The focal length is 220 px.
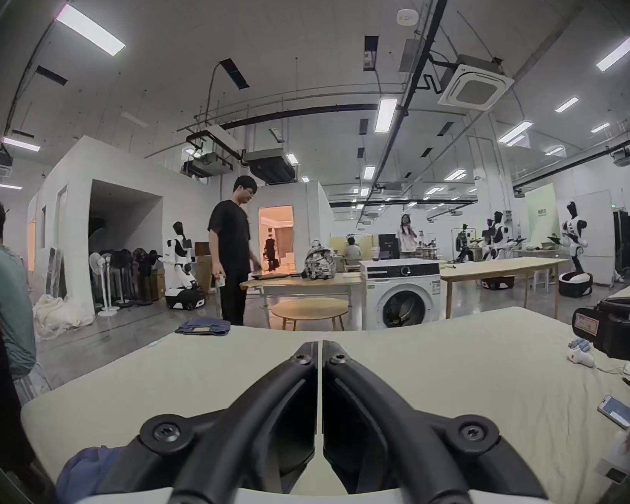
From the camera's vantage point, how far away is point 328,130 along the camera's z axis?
7.205 metres

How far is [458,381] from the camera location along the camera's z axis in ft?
1.645

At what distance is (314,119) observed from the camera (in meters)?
6.425

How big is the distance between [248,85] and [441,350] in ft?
21.279

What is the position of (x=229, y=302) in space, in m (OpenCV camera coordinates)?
(-0.725, 0.435, 1.743)

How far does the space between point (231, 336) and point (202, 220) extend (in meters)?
5.644

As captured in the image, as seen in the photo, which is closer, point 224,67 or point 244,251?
point 244,251

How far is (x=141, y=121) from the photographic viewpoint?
4737mm

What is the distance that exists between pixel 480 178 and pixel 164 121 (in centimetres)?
1041.5

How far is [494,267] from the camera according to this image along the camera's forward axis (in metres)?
1.604

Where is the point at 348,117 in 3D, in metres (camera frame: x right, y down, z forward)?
(1.118, -4.495, 6.347)

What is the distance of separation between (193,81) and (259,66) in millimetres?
1756

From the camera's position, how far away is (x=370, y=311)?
5.147ft

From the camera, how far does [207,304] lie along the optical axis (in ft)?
12.279

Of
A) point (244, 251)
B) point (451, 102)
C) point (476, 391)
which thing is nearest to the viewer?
point (476, 391)

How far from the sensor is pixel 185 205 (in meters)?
5.015

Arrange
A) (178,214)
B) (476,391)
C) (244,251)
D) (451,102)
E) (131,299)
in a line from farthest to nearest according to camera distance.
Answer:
1. (178,214)
2. (131,299)
3. (451,102)
4. (244,251)
5. (476,391)

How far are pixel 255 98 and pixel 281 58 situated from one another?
150.2cm

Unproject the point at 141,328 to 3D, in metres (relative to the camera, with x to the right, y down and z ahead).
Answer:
(-2.442, 1.090, 2.322)

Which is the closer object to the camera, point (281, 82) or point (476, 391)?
point (476, 391)

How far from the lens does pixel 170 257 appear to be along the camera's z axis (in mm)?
3325

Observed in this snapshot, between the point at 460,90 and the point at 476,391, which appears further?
the point at 460,90

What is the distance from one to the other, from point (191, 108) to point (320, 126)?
14.375 feet
